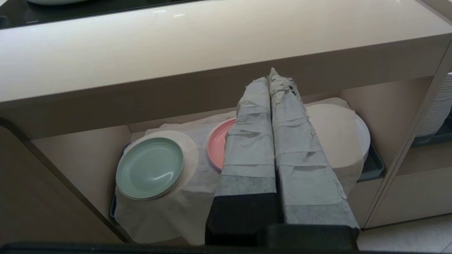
estimated width of the mint-green plate seen at (x=150, y=169) = 18.9 centimeters.
